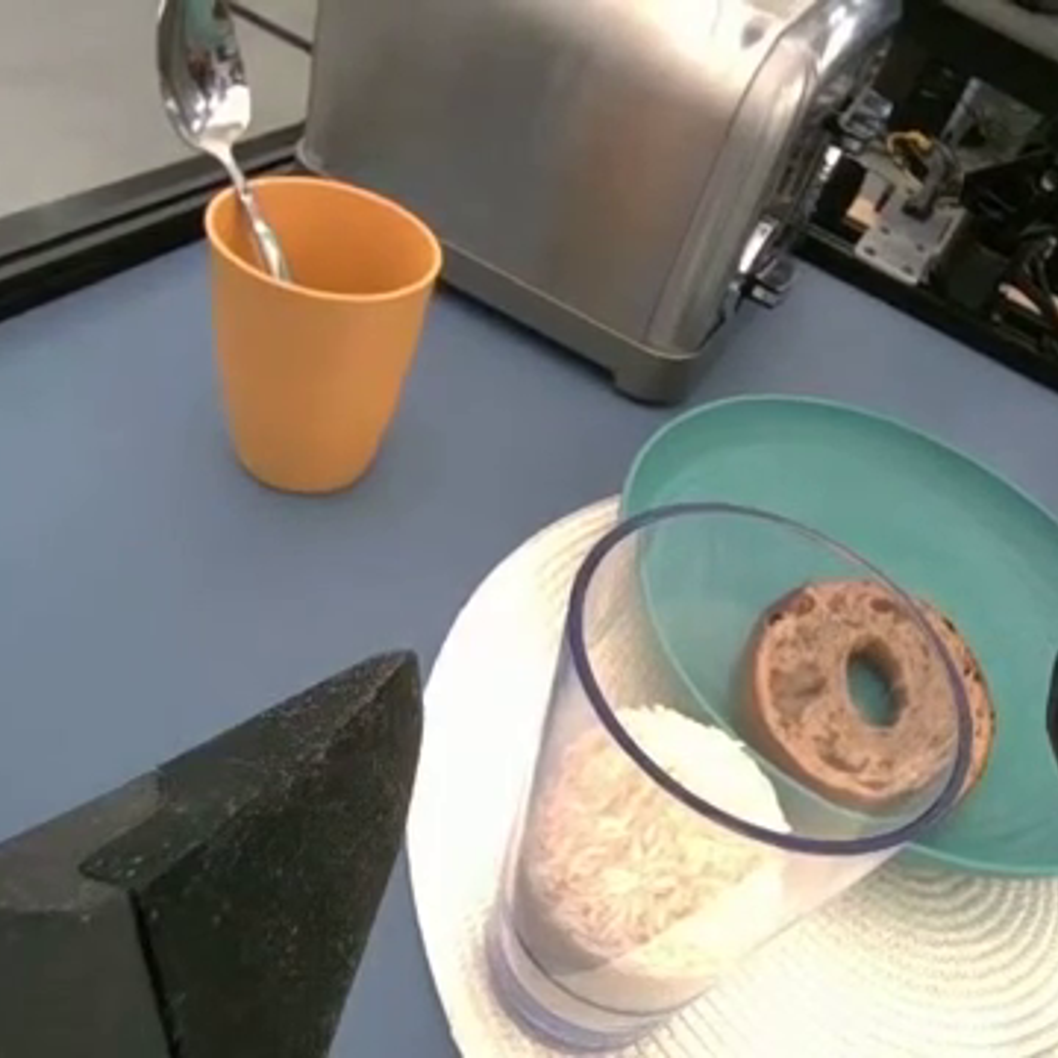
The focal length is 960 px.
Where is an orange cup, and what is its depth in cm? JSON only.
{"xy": [318, 336], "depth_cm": 32.5}
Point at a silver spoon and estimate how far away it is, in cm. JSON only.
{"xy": [201, 57], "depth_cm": 30.4}
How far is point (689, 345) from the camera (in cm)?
48.9
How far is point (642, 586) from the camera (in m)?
0.222
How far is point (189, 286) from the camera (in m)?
0.456
